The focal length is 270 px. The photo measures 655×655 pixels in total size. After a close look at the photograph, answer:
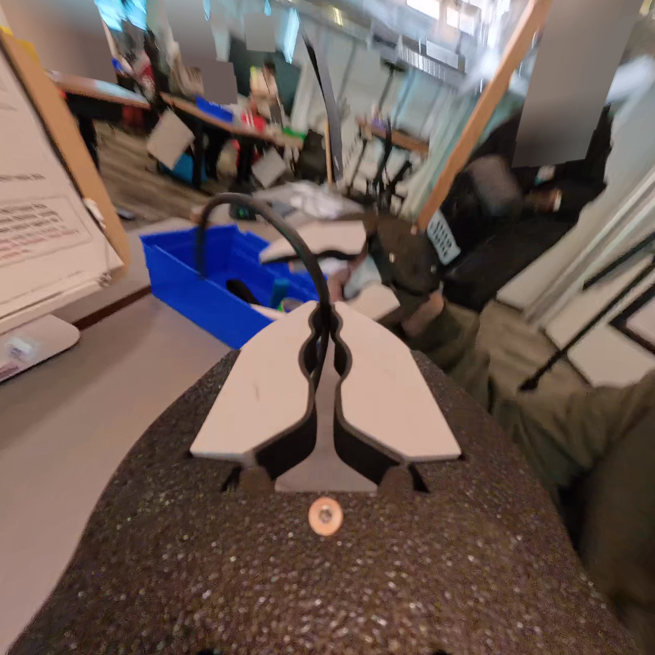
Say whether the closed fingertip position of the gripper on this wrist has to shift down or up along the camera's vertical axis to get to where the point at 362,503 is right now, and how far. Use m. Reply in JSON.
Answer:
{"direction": "down", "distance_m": 0.043}

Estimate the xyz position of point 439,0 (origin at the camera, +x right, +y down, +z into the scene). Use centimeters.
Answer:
(160.4, -466.0, 392.1)

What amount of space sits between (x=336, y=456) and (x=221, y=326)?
9.90 inches

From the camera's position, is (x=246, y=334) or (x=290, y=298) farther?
(x=290, y=298)

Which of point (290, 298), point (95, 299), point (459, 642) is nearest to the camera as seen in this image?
point (459, 642)

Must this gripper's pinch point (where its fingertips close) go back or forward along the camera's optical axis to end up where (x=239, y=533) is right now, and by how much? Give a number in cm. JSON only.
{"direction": "back", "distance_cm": 9.6}

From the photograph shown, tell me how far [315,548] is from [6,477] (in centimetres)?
34.1

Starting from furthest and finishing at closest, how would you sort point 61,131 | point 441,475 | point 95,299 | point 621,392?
point 95,299, point 621,392, point 61,131, point 441,475

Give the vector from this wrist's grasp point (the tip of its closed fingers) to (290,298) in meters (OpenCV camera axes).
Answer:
(-0.079, -0.051, 0.440)

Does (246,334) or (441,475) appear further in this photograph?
(246,334)

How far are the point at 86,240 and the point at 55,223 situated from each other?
28 millimetres

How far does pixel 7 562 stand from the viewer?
0.199 m

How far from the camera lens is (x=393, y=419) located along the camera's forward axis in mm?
71

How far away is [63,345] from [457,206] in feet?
1.497

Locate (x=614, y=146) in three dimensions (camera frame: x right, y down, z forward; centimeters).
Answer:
(299.6, -188.5, 286.8)

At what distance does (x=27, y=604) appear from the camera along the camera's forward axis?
18.8 cm

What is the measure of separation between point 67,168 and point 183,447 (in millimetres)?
385

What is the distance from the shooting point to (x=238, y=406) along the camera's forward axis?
0.243 feet

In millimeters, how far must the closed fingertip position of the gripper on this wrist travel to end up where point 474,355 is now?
284

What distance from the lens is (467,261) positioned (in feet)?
3.862

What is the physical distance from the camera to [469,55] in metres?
4.551

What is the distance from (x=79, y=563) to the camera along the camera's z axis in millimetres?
46

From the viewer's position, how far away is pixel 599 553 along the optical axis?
28.9 cm

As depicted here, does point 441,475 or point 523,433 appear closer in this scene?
point 441,475

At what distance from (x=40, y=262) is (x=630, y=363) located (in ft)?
11.489

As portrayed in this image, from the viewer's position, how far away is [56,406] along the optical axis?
28.9 centimetres

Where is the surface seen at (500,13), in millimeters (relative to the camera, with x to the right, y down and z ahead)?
(2017, -3648, 3196)
